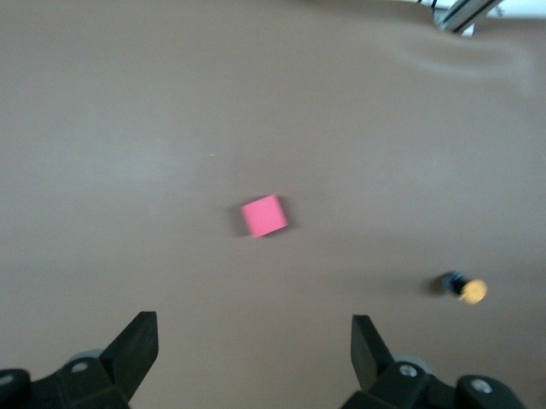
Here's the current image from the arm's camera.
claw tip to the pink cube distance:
413 millimeters
